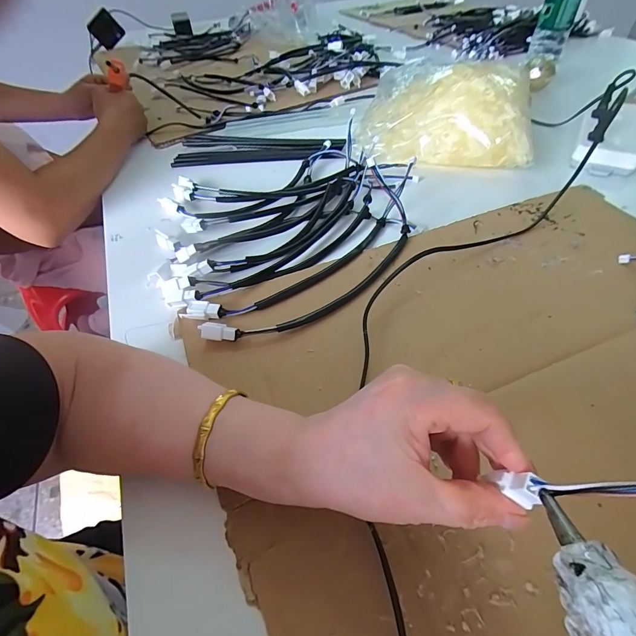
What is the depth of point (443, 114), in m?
0.479
